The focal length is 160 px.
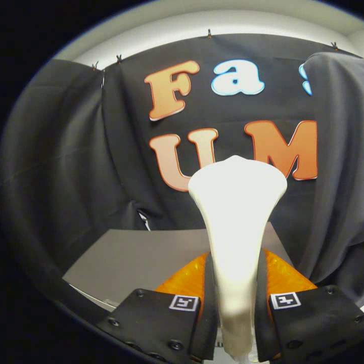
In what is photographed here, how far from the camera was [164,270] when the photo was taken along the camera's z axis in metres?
0.32

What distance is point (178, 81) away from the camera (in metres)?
0.66

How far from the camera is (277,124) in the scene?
569 millimetres

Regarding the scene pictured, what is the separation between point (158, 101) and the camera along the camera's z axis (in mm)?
723

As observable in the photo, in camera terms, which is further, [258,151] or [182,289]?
[258,151]

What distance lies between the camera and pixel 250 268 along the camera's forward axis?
0.10 meters

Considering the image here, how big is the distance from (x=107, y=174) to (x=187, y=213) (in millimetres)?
514

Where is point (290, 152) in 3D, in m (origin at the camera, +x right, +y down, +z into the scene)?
(0.466, -0.154, 0.586)

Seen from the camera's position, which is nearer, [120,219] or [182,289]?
[182,289]

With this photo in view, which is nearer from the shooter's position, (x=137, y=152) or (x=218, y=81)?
(x=218, y=81)

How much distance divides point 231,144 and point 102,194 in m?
0.71

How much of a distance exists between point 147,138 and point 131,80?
1.418ft

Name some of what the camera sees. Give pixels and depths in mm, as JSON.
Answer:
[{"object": "white garment steamer", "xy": [237, 211], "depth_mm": 115}]

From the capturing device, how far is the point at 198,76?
62.7 cm

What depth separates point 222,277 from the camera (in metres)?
0.10

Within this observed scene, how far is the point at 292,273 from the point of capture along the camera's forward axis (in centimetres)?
7.1

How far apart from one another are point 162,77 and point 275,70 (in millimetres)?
556

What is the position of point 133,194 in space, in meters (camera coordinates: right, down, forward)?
(-0.288, 0.082, 0.919)
